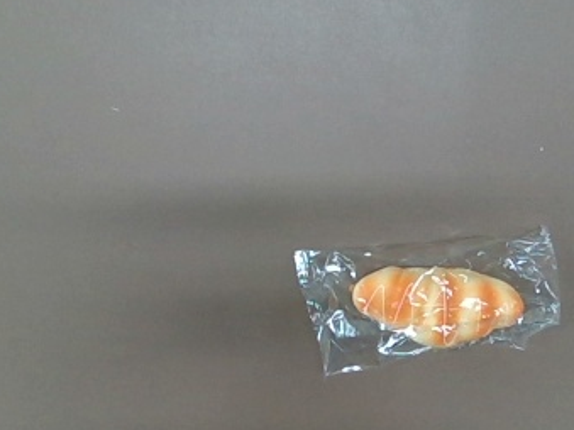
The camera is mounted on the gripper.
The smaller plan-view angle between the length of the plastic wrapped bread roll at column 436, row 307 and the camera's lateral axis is 2°.
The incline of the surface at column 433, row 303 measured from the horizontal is 9°.
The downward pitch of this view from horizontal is 80°.
